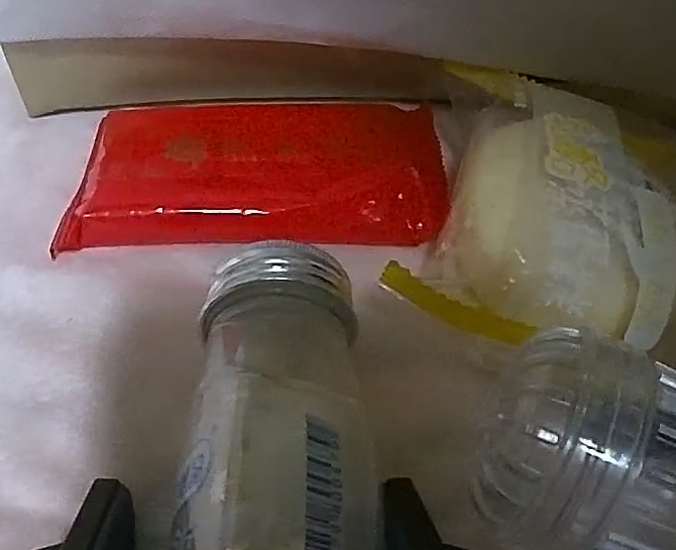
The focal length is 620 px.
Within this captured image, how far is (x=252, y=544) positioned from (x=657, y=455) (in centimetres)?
7.0

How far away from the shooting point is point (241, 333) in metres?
0.119

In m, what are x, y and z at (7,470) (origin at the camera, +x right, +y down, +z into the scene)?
(-0.075, 0.044, 0.123)

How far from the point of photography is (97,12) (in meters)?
0.206

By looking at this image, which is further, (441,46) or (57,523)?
(441,46)

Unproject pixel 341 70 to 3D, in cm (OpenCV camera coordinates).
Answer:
(0.3, -8.0, 23.5)

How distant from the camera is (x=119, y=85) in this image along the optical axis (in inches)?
9.40

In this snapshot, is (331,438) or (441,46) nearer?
(331,438)

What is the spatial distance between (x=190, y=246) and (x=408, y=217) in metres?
0.063

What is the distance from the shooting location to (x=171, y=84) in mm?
240

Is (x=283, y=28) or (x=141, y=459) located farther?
(x=283, y=28)

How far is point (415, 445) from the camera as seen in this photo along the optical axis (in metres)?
0.134

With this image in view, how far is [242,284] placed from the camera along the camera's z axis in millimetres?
129

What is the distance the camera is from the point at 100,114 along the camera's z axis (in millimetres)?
223

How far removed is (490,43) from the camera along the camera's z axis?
0.717ft

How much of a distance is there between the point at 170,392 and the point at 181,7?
14.1 cm

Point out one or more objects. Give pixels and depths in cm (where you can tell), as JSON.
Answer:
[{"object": "bagged yellow bun", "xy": [564, 232], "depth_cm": 14.1}, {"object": "red flat packet", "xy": [262, 182]}, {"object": "glass bottle", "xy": [278, 405]}, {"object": "jar", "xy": [614, 455]}]

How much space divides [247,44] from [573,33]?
0.412 ft
